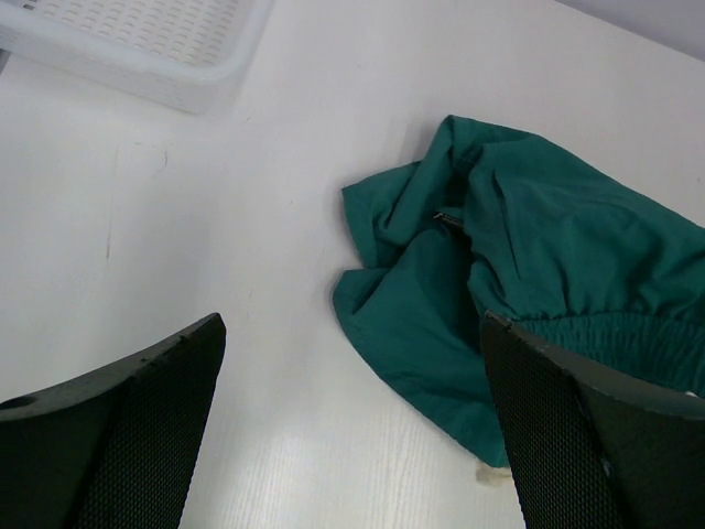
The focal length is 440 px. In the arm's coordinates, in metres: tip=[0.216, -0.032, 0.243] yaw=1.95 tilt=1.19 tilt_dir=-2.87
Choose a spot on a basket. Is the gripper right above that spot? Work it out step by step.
Basket: pixel (158, 57)
Where the gripper would land: (281, 365)
Gap right in the picture ~ -0.118 m
Gap up in the picture ~ 0.240 m
Picture right, in the arm's axes = (cos(yaw), sin(yaw)) = (cos(1.95), sin(1.95)) = (-0.370, 0.929)
Picture up, in the arm's axes = (-sin(yaw), cos(yaw)) = (-0.929, -0.370)
Move = gap right * picture right + gap up * picture up = -0.118 * (-0.370, 0.929) + 0.240 * (-0.929, -0.370) = (-0.179, -0.198) m
New position = tip + move = (0.216, -0.032) + (-0.179, -0.198) = (0.037, -0.230) m
Distance to move = sqrt((-0.179)**2 + (-0.198)**2) = 0.267 m
Lined up (within 0.02 m)? 0.267 >= 0.02, so no
